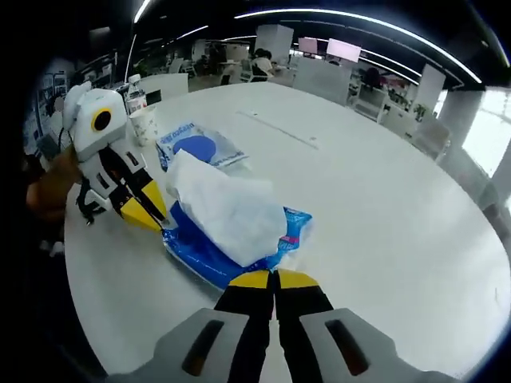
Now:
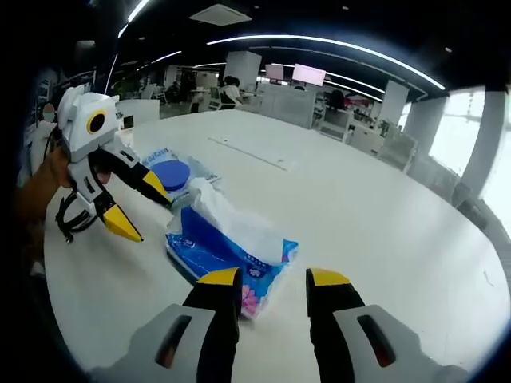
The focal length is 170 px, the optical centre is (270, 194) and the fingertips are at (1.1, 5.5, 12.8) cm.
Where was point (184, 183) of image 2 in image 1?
[209, 160]
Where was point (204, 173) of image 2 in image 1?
[230, 150]
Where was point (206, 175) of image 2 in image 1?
[232, 153]
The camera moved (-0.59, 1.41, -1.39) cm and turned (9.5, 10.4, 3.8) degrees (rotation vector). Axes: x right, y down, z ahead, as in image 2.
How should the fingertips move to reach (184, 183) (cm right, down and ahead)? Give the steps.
In image 1: (209, 160)
Lens distortion: too large to triangulate
Depth by eye ≈ 27.5 cm
Right of the camera ≈ -15.2 cm
Down from the camera ≈ -2.0 cm
From the fingertips = (right, down, depth) − fingertips = (-15.2, -2.0, 27.5) − (1.1, 5.5, 12.8) = (-16.3, -7.5, 14.7) cm
Between the fingers? no
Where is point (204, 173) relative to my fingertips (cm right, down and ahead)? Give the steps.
In image 1: (230, 150)
Lens distortion: small
With the camera's turn undone = (230, 150) rotated by (-9.5, -10.4, -3.8) degrees = (195, 181)
Shift in x = 195 − 204 = -9 px, too small to triangulate
Depth by eye ≈ 29.9 cm
Right of the camera ≈ -12.2 cm
Down from the camera ≈ -4.0 cm
From the fingertips = (right, down, depth) − fingertips = (-12.2, -4.0, 29.9) − (1.1, 5.5, 12.8) = (-13.3, -9.5, 17.1) cm
Between the fingers? no
